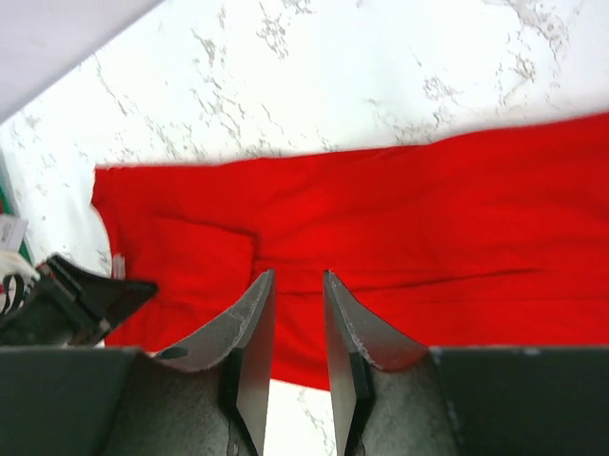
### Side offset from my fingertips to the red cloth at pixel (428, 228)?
112 millimetres to the right

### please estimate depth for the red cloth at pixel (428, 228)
322 millimetres

